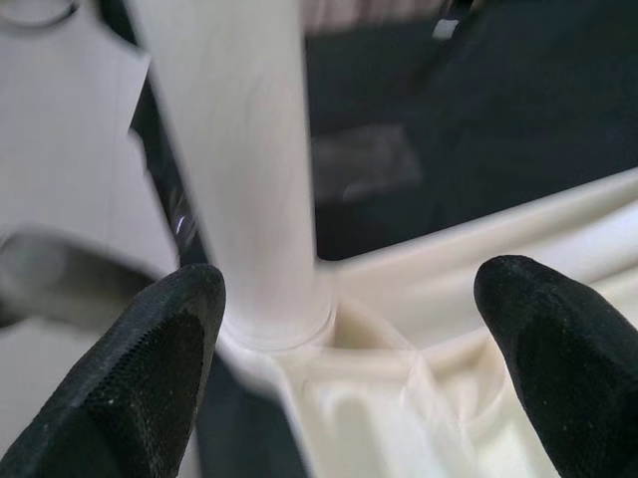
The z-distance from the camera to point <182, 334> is 0.075 meters.
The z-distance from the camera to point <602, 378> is 0.064 meters.
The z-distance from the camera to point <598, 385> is 0.065 meters.
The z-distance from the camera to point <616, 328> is 0.064 meters.
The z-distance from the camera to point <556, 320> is 0.070 meters.
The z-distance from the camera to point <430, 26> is 0.380 meters.
